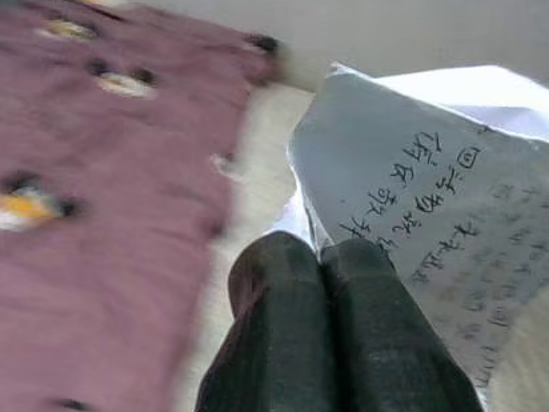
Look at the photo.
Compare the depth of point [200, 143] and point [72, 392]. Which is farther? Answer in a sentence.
For point [200, 143] versus point [72, 392], the deeper object is point [200, 143].
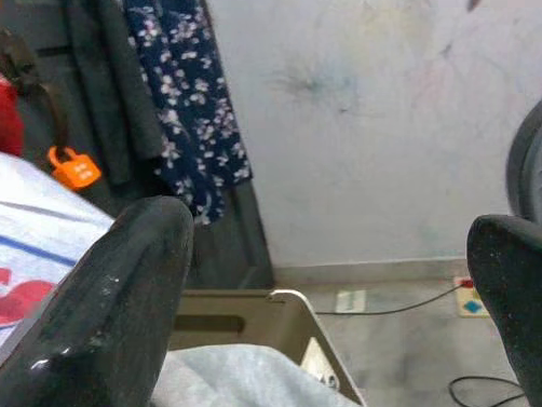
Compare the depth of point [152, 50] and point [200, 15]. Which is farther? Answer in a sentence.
For point [152, 50] versus point [200, 15], the deeper object is point [200, 15].
